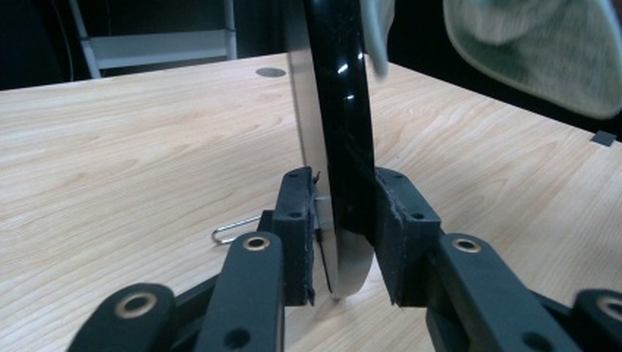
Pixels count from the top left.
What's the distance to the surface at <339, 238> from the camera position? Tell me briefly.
The distance from the camera to the surface at <339, 238> is 8.8 cm.
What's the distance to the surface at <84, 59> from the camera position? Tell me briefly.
The distance from the camera to the surface at <84, 59> is 150.4 cm.
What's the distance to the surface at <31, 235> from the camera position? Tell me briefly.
The distance from the camera to the surface at <31, 235> is 21.3 cm.
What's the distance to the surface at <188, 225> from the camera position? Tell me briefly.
The distance from the camera to the surface at <188, 225> is 23.4 cm.
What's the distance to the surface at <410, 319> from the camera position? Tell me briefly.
The distance from the camera to the surface at <410, 319> is 18.7 cm.
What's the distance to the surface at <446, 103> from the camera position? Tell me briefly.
The distance from the camera to the surface at <446, 103> is 48.0 cm.
